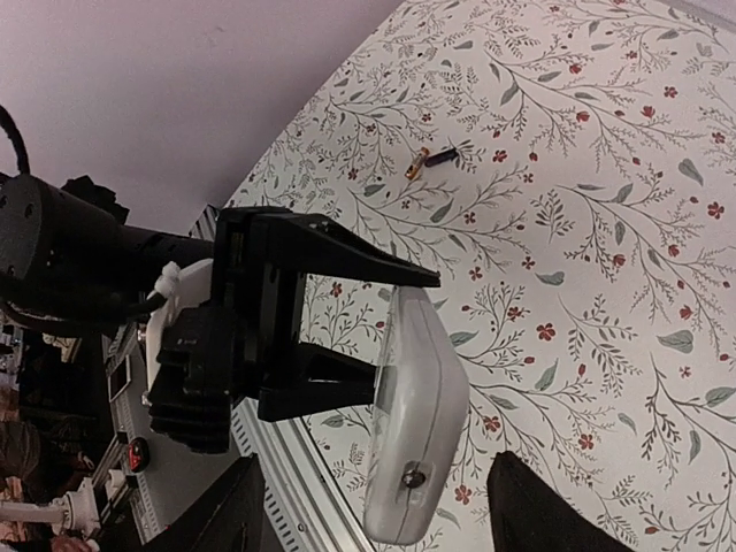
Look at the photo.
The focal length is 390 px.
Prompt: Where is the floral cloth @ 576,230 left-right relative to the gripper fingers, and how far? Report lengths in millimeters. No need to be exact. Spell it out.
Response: one hundred ninety-four millimetres to the right

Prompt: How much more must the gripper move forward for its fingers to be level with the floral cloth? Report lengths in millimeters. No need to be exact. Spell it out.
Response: two hundred fifty-six millimetres

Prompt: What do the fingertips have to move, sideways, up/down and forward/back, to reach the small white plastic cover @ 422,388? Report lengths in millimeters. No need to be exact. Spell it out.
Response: ten millimetres to the right, thirty-one millimetres up and one millimetre forward

